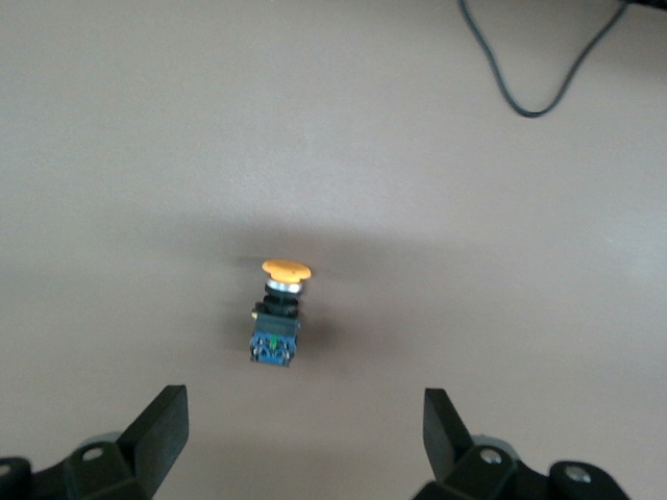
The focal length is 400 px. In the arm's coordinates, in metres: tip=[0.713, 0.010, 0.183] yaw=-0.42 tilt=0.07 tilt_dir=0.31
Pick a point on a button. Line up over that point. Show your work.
Button: at (280, 313)
Going straight down, the gripper lands at: (310, 307)
Gap right in the picture ≈ -0.023 m
Gap up in the picture ≈ 0.002 m
Picture right, in the arm's axes = (cos(yaw), sin(yaw)) = (cos(-0.42), sin(-0.42)) = (0.913, -0.408)
Picture up, in the arm's axes = (-sin(yaw), cos(yaw)) = (0.408, 0.913)
Move = gap right × picture right + gap up × picture up = -0.023 × (0.913, -0.408) + 0.002 × (0.408, 0.913) = (-0.020, 0.011) m
Goal = tip + move = (0.713, 0.010) + (-0.020, 0.011) = (0.693, 0.021) m
Distance to move = √((-0.020)² + 0.011²) = 0.023 m
Already lined up (within 0.02 m)? 0.023 ≥ 0.02, so no
